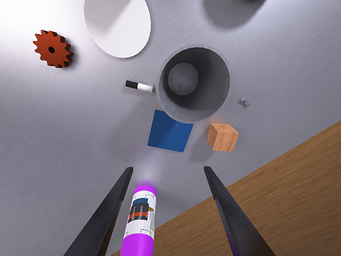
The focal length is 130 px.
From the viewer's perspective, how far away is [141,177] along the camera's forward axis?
1.035 feet

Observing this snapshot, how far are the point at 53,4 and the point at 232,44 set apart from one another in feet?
0.834

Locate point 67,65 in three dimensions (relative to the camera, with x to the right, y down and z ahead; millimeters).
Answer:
(-159, -96, 202)

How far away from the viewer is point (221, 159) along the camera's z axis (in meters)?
0.303

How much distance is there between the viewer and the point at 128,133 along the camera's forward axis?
262mm

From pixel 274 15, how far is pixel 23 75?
1.289 feet

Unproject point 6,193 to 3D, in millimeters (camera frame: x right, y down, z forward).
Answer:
(-398, 160, 318)

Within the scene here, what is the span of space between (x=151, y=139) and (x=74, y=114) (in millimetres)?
149

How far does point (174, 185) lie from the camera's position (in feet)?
1.095

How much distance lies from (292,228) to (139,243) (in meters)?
2.493

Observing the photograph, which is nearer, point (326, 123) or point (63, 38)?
point (63, 38)

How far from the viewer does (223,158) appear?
0.991 ft

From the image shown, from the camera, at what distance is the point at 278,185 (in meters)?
1.333

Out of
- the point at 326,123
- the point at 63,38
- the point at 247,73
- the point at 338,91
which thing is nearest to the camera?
the point at 63,38

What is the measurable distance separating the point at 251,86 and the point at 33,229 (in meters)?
0.683

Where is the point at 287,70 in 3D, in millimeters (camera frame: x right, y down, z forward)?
(200, -98, 224)

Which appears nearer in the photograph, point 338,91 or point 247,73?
point 247,73

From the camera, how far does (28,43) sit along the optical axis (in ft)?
0.624

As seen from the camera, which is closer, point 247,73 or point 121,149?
point 247,73

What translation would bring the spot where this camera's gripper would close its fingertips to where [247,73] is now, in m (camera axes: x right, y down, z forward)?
(0.132, -0.135, 0.084)

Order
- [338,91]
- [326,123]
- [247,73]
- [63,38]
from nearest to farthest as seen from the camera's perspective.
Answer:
[63,38] → [247,73] → [338,91] → [326,123]

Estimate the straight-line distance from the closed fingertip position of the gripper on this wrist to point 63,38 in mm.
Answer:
232

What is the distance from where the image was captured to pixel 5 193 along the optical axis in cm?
31.8

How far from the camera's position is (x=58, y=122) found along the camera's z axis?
24.5 centimetres

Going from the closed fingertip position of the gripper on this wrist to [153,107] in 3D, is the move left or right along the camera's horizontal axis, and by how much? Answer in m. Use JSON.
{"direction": "left", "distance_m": 0.030}

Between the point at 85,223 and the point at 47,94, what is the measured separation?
379 mm
